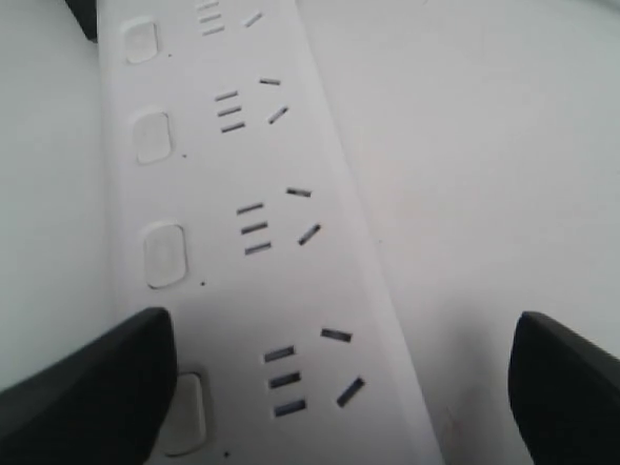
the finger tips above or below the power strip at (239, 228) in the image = below
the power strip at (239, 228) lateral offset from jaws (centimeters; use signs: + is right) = -3
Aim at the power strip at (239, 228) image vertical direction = up
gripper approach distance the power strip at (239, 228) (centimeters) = 3
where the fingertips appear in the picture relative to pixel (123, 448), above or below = above
